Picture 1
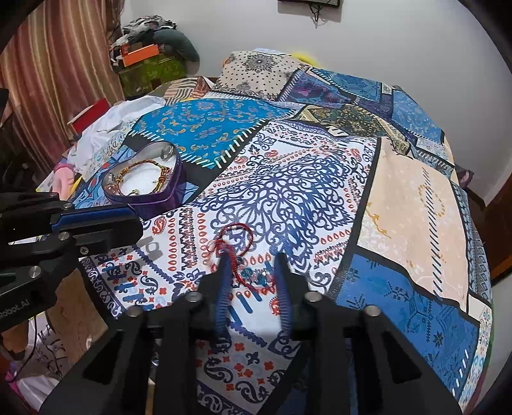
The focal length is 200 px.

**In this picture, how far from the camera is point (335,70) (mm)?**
roughly 994 millimetres

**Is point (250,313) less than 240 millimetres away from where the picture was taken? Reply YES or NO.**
YES

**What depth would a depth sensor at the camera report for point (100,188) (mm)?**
roughly 223 millimetres

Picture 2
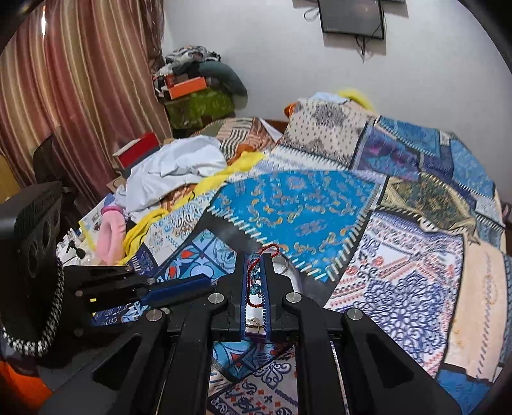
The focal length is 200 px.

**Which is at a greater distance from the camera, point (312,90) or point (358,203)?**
point (312,90)

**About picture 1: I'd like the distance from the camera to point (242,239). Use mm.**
roughly 131 millimetres

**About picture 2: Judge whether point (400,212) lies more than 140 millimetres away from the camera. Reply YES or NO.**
YES

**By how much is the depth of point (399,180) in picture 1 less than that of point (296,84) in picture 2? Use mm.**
1032 millimetres

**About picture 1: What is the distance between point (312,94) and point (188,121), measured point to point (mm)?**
roughly 401 millimetres

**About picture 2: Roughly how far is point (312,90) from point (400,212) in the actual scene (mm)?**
roughly 1295 millimetres

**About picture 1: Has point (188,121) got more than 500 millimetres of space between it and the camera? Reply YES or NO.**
NO

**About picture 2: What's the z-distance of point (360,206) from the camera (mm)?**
roughly 277 millimetres

